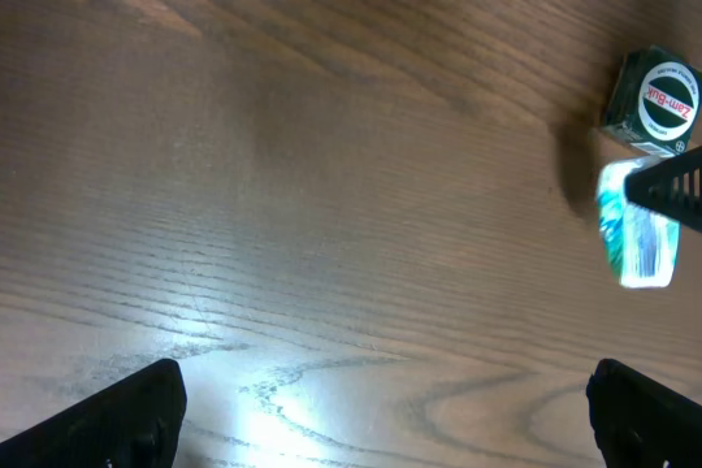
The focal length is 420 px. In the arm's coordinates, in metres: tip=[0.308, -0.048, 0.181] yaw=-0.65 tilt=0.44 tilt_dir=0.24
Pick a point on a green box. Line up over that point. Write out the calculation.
Green box: pixel (661, 89)
Where the gripper would land: (298, 253)
Offset right in the image ≈ 0.260 m
Offset up in the image ≈ 0.117 m
Image right, in the arm's axes = (cos(yaw), sin(yaw)) = (cos(-0.65), sin(-0.65)) = (0.796, -0.605)
Image up, in the arm's axes = (-sin(yaw), cos(yaw)) = (0.605, 0.796)
Move = offset right * image right + offset up * image up = 0.260 * (0.796, -0.605) + 0.117 * (0.605, 0.796) = (0.278, -0.064) m
New position = tip + move = (0.308, -0.048) + (0.278, -0.064) = (0.586, -0.112) m
Length of the move = sqrt(0.278^2 + (-0.064)^2) = 0.285 m
Lined up to begin with (within 0.02 m)? 0.285 >= 0.02, so no
